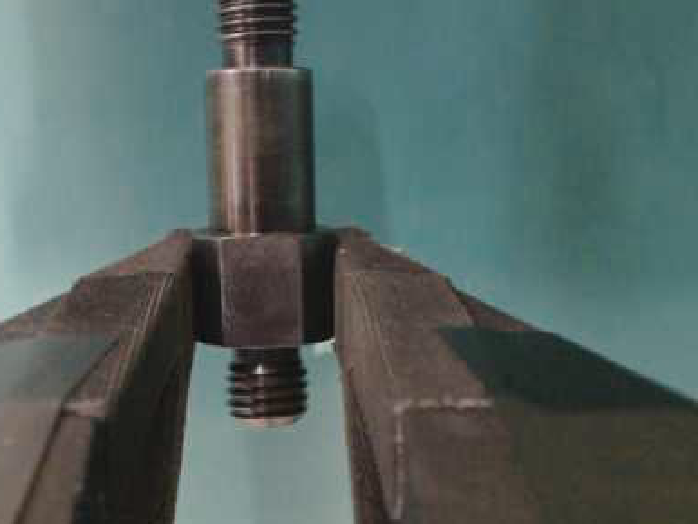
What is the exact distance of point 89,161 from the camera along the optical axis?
19.3 cm

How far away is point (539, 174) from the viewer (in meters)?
0.197

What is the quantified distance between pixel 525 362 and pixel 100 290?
47 mm

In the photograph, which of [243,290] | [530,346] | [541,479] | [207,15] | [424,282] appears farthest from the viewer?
[207,15]

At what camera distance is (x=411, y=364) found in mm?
95

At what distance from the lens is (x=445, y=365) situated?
94 mm

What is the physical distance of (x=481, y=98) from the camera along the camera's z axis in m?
0.195

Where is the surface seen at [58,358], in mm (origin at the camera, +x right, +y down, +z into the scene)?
(-23, 8, 94)

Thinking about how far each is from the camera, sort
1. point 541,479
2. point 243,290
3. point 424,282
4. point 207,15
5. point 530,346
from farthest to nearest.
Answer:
point 207,15, point 243,290, point 424,282, point 530,346, point 541,479

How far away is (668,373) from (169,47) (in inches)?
3.95

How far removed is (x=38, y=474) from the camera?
0.073m

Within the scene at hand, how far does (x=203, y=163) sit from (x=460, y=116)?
4.3 centimetres

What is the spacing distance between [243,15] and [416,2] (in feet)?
0.142

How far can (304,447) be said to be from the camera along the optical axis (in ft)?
0.664

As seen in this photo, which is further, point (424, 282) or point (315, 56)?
point (315, 56)

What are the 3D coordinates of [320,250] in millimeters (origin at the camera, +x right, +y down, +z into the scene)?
(-4, -2, 156)

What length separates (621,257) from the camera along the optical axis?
20.0cm

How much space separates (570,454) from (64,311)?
54mm

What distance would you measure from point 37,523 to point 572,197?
14.3 centimetres

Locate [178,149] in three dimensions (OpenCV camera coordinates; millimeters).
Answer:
(-28, -19, 194)

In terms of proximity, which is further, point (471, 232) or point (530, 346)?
point (471, 232)

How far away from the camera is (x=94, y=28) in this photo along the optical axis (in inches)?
7.48

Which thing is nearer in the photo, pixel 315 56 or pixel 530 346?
pixel 530 346
